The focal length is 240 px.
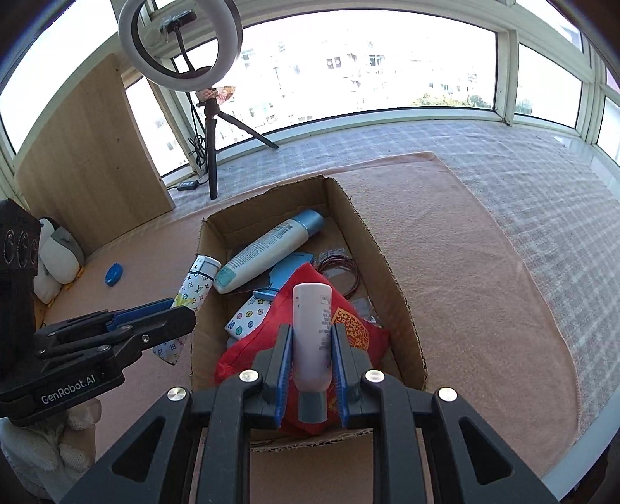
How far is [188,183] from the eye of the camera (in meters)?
0.486

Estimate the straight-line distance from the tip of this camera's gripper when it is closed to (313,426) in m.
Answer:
0.086

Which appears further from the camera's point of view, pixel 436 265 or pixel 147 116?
pixel 147 116

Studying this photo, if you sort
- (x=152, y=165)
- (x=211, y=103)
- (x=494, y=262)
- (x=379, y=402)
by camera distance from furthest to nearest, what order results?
(x=152, y=165), (x=211, y=103), (x=494, y=262), (x=379, y=402)

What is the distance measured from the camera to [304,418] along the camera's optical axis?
3.79 inches

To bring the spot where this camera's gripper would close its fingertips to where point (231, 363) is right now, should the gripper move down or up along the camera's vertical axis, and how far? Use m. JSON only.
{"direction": "down", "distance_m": 0.025}

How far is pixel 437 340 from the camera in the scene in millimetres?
197

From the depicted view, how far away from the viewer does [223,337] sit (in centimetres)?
23.0

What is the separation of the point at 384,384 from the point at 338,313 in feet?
0.302

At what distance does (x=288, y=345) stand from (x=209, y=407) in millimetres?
48

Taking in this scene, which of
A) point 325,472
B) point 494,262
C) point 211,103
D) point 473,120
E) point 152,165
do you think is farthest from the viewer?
point 473,120

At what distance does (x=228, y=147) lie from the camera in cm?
52.4

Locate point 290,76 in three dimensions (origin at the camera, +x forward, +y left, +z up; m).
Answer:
(0.417, 0.048, 0.441)

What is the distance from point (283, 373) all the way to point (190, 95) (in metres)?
0.592

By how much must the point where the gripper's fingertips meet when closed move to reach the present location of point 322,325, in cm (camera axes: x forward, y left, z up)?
(-1.5, -0.4, 0.9)

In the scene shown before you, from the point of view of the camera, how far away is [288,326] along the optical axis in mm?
119

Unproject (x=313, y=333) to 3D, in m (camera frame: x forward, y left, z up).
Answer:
(0.113, -0.001, -0.031)

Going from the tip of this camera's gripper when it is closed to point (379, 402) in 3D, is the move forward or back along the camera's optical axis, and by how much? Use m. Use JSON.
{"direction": "back", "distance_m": 0.062}

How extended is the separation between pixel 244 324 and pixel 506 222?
366 mm

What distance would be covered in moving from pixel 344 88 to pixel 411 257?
0.462 metres

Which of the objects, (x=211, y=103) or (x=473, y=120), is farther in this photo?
(x=473, y=120)

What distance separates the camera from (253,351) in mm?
143

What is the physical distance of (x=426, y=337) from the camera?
0.202 m

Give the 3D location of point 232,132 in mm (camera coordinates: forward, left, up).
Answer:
(504, 196, 339)

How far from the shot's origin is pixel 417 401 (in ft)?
0.221

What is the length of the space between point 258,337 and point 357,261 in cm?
14.4

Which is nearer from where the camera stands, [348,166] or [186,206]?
[348,166]
